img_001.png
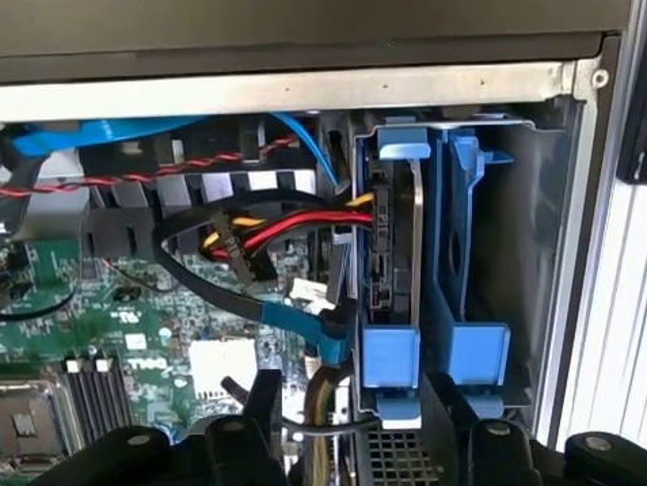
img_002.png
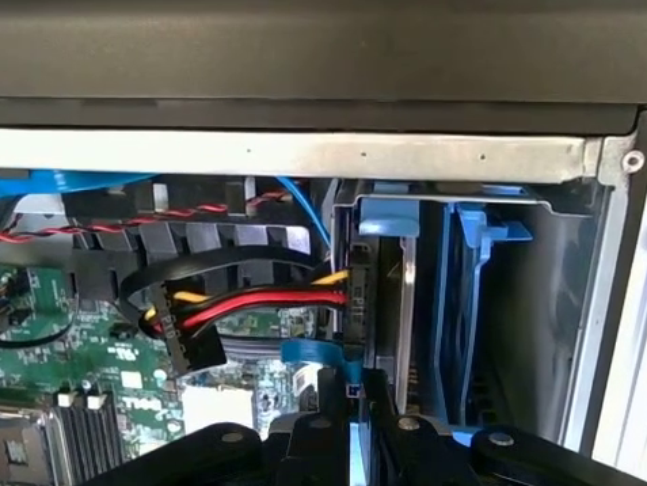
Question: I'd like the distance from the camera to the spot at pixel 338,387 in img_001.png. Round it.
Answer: 31 cm

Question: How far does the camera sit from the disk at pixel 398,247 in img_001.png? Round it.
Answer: 19 cm

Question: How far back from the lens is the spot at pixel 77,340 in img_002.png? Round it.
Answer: 34 cm

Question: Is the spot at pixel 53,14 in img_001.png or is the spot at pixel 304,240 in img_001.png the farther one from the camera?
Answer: the spot at pixel 304,240 in img_001.png

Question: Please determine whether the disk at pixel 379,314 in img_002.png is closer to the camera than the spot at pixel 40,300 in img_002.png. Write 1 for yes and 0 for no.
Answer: 1

